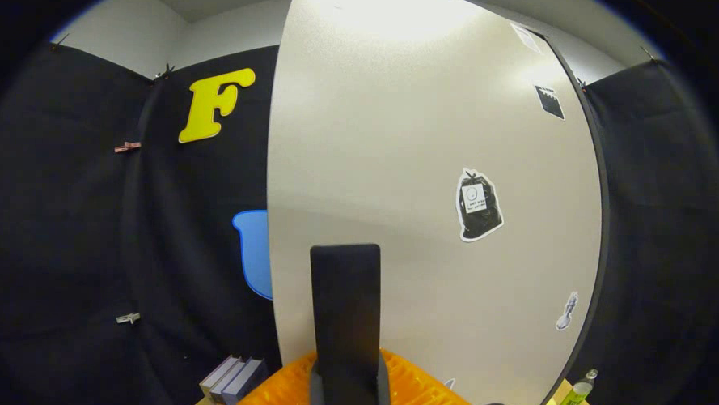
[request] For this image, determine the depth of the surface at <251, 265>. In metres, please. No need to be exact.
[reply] 0.69 m
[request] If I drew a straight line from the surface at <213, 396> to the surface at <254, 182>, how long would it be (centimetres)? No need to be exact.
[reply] 64 cm
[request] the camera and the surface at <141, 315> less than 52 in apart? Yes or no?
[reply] yes
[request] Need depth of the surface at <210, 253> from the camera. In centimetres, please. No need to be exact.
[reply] 69 cm
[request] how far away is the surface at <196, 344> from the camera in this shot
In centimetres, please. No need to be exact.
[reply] 62 cm
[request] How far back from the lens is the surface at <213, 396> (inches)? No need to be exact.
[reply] 12 in
